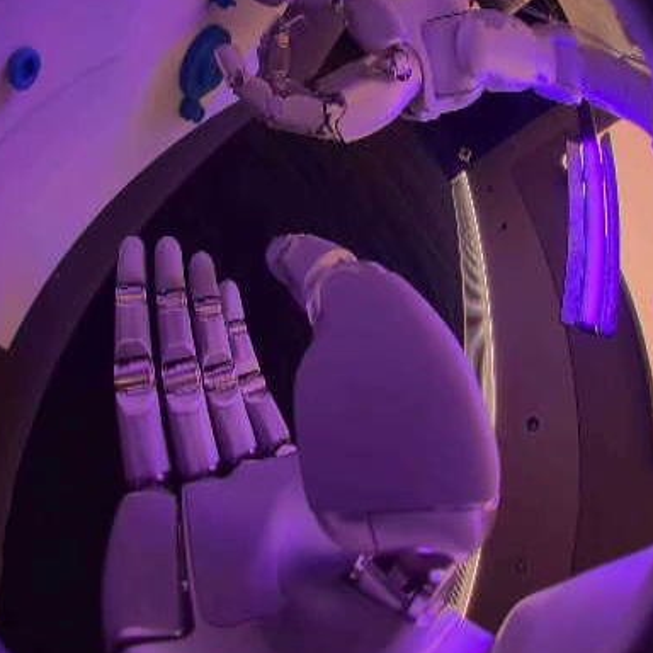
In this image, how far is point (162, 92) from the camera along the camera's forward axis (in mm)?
113

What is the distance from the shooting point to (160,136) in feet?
0.482

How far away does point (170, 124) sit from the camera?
0.493ft

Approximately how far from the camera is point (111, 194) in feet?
0.403

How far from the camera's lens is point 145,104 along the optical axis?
104 mm

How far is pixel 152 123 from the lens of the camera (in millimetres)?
125
